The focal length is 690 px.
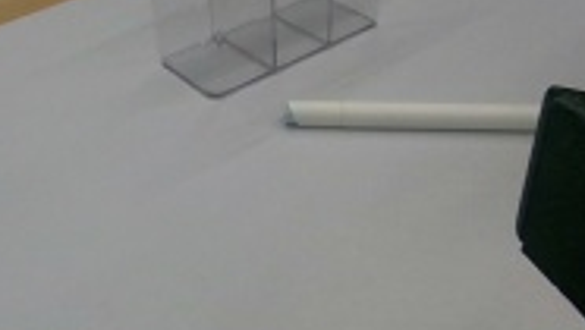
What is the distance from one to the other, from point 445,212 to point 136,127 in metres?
0.161

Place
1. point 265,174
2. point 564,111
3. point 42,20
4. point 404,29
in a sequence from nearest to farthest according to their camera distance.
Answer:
point 564,111 < point 265,174 < point 404,29 < point 42,20

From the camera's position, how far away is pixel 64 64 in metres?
0.411

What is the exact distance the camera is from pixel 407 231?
11.53 inches

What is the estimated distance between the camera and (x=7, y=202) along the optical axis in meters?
0.309

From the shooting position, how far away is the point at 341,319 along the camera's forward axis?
0.843ft

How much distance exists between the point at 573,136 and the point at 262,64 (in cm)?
29.8

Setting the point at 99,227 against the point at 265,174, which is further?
the point at 265,174

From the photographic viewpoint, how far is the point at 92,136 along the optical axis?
1.150ft

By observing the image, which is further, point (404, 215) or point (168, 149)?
point (168, 149)

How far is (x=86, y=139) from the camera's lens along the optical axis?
1.139 ft

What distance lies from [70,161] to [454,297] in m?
0.190

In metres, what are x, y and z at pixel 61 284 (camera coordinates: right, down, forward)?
(-0.095, 0.049, 0.269)

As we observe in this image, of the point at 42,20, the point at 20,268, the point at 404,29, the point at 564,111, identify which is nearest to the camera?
the point at 564,111

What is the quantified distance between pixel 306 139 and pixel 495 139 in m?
0.088

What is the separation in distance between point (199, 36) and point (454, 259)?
170 mm

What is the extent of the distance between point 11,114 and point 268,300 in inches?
7.85

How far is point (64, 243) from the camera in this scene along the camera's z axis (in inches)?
11.32

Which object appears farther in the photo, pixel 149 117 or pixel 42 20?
pixel 42 20

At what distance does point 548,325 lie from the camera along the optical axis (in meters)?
0.256

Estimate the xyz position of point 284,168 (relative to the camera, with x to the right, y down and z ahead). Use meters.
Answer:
(-0.005, 0.001, 0.328)

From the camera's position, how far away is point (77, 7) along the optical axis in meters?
0.472

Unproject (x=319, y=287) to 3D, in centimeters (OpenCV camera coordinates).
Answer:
(0.9, 4.7, 26.9)
